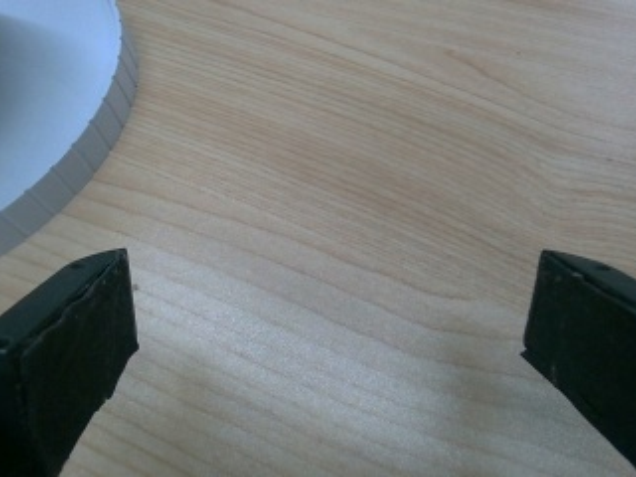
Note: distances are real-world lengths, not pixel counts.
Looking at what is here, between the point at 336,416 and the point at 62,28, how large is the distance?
0.546 ft

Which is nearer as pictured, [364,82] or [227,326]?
[227,326]

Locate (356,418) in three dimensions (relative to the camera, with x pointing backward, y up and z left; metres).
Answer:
(-0.111, -0.046, -0.010)

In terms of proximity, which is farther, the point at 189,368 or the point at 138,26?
the point at 138,26

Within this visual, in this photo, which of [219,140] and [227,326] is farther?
[219,140]

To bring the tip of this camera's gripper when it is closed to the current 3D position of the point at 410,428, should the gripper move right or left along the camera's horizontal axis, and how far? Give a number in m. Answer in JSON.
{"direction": "right", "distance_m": 0.021}

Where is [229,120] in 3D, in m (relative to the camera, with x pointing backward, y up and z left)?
(-0.154, 0.043, 0.032)

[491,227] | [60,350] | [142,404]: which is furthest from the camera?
[491,227]

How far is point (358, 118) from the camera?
15.6cm

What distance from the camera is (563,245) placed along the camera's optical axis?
0.442ft

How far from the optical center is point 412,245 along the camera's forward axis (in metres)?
0.13

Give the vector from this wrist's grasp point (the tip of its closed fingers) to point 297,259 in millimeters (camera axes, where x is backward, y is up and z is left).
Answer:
(-17, 0, 8)

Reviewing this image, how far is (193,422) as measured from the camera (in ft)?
0.36

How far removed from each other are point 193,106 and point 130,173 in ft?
0.12

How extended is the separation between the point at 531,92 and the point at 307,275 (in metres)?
0.11

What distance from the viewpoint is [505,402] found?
0.11m

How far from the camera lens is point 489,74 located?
16.6 centimetres

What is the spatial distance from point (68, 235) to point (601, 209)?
6.63 inches

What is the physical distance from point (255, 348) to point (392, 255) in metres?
0.05

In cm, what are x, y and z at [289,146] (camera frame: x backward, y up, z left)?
(-14.9, 3.2, 1.0)

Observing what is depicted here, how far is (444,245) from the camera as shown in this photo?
0.13 metres

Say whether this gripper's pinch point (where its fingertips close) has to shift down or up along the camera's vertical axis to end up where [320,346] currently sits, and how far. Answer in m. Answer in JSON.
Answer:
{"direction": "down", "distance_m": 0.023}

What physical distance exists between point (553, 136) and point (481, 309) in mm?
72

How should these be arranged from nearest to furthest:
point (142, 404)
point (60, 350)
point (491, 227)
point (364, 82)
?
point (60, 350)
point (142, 404)
point (491, 227)
point (364, 82)

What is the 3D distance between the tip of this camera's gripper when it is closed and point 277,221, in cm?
3.0

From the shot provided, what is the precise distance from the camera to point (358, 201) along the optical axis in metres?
0.14

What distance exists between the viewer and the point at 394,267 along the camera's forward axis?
0.13m
